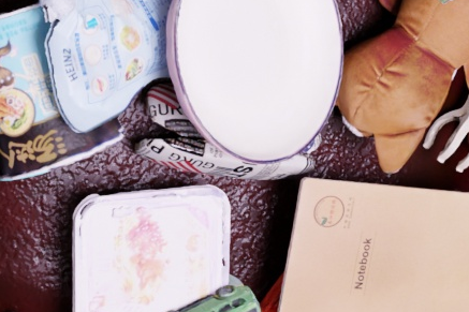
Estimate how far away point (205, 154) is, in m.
0.817
